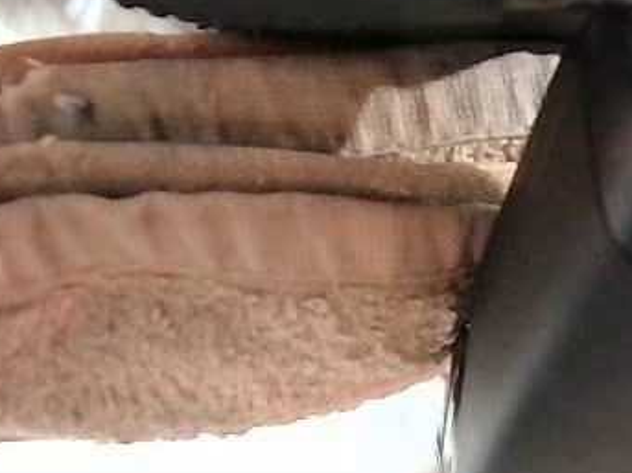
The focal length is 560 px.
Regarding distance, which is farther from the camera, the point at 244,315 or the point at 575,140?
the point at 244,315

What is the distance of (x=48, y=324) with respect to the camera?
0.095m

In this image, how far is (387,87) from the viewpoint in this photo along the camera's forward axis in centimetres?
8.4

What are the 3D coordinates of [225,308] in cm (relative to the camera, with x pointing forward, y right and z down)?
(8.6, -1.2, 1.0)

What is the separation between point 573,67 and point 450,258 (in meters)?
0.034

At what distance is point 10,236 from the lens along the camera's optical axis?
9.3cm

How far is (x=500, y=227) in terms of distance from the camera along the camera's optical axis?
0.073m

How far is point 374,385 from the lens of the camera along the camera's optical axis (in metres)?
0.087

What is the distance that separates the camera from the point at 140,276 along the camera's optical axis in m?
0.091

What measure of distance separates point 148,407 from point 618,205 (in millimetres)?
71

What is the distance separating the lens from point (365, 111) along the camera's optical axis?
8.5 cm

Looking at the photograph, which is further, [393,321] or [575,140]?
[393,321]

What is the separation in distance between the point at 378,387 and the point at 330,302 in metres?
0.016

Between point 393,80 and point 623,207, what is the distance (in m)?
0.045

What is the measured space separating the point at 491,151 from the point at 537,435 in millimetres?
43

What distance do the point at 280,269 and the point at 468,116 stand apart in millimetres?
38

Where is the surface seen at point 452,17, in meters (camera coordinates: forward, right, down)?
(0.063, 0.016, -0.026)

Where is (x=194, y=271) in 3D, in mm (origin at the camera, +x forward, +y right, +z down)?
(88, -17, 5)

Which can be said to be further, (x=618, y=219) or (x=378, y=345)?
(x=378, y=345)

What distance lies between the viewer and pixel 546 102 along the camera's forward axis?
66 mm

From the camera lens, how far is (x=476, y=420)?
0.266 ft
